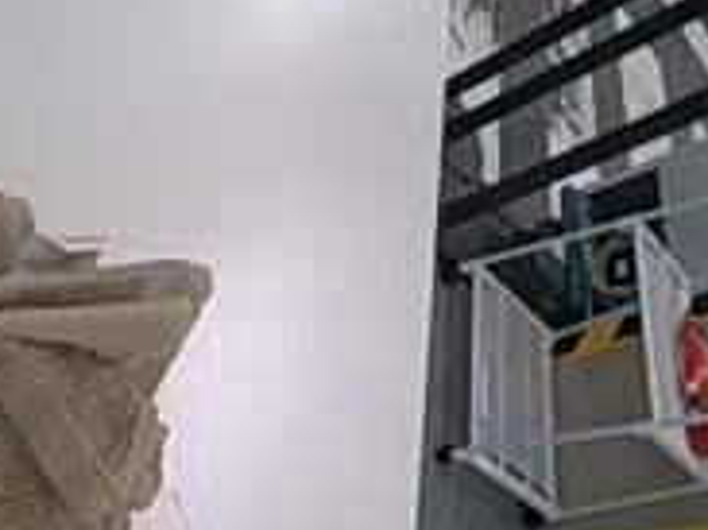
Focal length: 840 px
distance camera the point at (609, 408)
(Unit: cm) Approximately 223.5 centimeters
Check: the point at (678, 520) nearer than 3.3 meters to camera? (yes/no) Yes
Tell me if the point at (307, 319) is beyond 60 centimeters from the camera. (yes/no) No
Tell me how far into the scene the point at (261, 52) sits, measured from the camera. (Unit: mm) Approximately 464 millimeters
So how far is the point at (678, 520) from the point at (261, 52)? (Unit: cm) Approximately 181.3 centimeters
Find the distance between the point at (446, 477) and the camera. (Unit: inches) Approximately 77.4 inches
